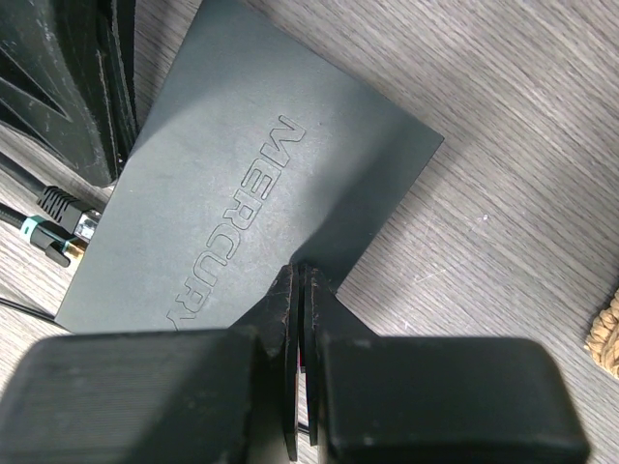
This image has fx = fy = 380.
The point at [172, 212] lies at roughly 0.147 meters from the camera.
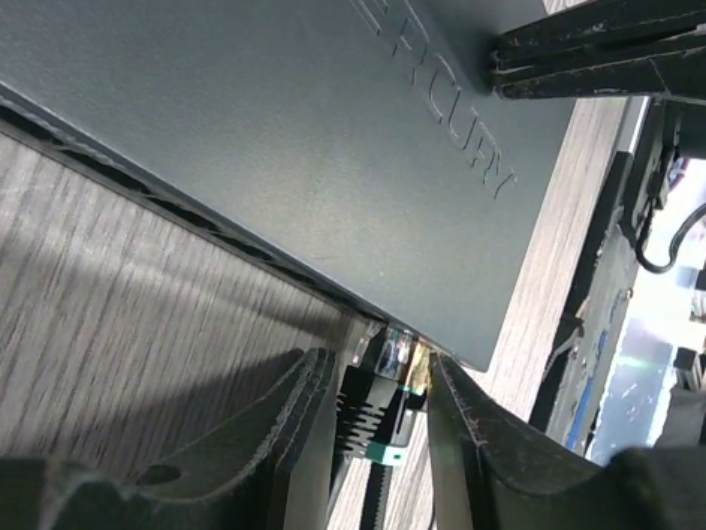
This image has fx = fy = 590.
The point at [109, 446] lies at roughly 0.109 meters from the camera.
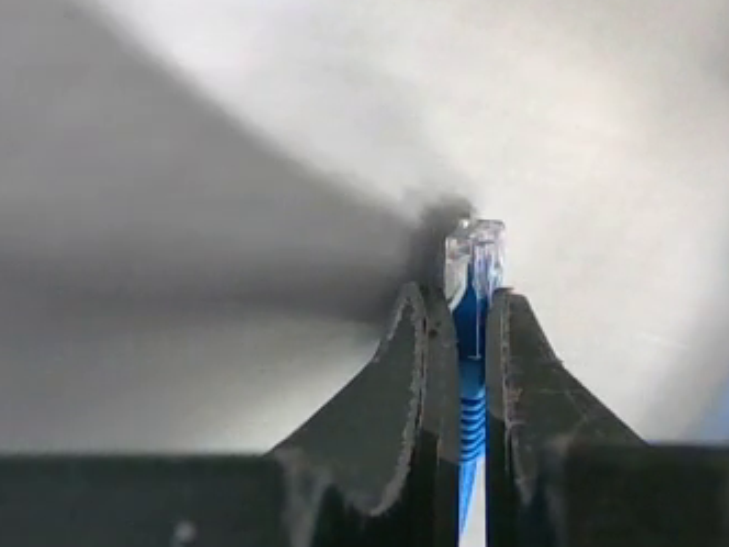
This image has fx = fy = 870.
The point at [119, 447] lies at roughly 0.136 meters from the camera.
